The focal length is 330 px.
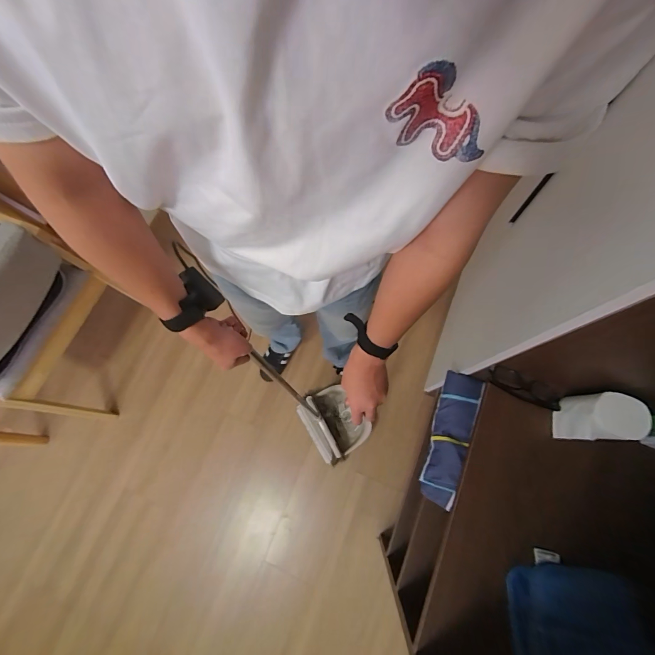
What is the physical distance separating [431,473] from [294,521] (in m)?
0.682

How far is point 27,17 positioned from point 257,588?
1.448 m

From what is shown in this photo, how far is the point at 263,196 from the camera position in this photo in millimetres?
264

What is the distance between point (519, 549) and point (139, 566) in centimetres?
124.7

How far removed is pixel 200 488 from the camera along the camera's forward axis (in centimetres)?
124.5

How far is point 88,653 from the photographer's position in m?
1.110

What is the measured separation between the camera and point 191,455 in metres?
1.270

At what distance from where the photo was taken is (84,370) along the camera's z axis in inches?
57.75

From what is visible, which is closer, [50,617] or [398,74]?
[398,74]

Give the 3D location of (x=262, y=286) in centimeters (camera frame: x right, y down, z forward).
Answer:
(-9.9, -6.3, 50.2)

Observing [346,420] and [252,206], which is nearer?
[252,206]

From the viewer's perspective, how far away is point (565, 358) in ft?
2.065

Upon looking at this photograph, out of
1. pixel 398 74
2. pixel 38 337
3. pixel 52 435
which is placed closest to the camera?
pixel 398 74

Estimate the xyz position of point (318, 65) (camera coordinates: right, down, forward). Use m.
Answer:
(-0.005, -0.138, 0.174)

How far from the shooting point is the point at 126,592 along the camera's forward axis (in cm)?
114.3

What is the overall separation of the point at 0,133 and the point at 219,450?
123.8cm

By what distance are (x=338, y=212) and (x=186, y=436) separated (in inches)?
49.57

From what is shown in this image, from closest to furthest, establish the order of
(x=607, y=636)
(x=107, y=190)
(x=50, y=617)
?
(x=107, y=190)
(x=607, y=636)
(x=50, y=617)

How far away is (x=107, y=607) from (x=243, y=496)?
560mm

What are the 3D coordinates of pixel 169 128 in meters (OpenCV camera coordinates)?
(-0.103, -0.130, 0.215)

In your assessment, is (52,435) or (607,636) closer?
(607,636)

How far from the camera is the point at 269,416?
1354mm

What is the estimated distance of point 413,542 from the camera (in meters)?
0.806
